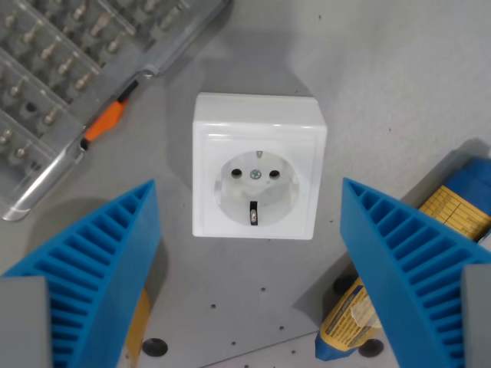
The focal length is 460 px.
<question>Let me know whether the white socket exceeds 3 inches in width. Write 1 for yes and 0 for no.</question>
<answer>0</answer>
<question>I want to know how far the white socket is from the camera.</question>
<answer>Approx. 8.3 inches</answer>
